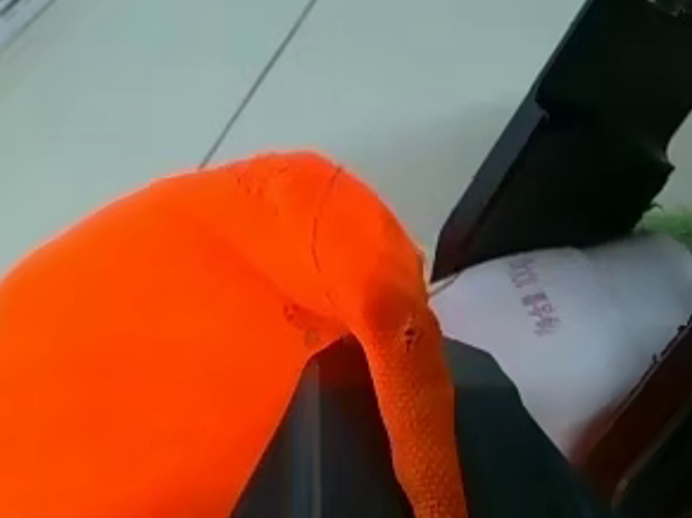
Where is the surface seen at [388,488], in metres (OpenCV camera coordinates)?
(0.003, 0.016, 0.066)

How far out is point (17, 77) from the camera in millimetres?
400

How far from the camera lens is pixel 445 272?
0.483 feet

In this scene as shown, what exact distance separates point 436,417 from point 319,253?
0.03 m

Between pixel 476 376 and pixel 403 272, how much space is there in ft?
0.04

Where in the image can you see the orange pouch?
(89,509)

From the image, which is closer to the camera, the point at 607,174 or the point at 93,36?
the point at 607,174

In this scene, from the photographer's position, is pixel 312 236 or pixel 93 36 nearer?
pixel 312 236

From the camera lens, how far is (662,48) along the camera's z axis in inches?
5.36

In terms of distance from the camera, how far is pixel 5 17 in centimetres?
42.6

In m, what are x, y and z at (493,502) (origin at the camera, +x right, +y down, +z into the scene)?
(0.010, 0.017, 0.065)

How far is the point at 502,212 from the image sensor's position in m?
0.14

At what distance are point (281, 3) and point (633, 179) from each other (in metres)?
0.22

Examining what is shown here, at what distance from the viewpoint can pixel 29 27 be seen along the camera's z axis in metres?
0.43

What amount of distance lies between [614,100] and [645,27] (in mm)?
11

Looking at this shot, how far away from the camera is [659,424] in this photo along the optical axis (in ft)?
0.36

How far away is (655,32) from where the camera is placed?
0.14 m

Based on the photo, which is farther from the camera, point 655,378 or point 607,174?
point 607,174
